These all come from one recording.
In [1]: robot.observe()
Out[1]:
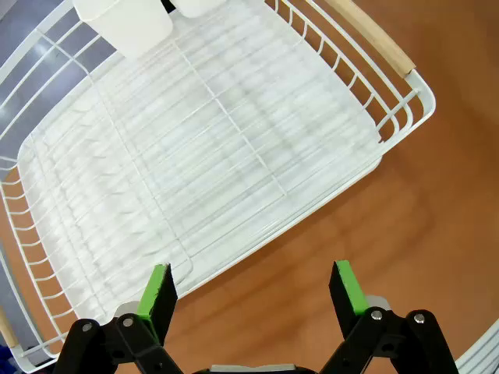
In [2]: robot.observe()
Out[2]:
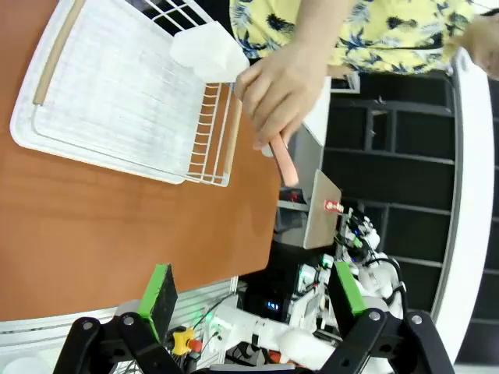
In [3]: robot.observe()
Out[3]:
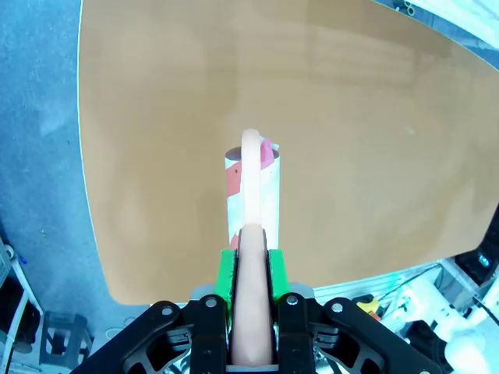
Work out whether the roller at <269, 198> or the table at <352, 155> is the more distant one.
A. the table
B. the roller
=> A
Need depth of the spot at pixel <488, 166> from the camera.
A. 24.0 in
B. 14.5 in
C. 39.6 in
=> A
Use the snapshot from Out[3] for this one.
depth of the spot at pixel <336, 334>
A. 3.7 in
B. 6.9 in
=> A
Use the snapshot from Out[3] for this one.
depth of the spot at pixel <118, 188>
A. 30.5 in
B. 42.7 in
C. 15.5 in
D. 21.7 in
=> C
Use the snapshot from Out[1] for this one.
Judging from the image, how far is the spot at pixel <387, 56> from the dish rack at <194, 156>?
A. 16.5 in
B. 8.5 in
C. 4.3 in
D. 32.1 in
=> B
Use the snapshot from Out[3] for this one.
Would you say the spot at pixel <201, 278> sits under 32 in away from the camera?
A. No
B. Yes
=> B
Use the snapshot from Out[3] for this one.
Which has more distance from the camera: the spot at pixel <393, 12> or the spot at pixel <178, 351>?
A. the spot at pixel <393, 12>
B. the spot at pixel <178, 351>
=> A
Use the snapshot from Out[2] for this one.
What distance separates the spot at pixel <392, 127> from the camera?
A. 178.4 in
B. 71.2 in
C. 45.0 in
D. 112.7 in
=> A
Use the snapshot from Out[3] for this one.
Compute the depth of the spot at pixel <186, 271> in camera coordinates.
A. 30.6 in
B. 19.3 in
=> B
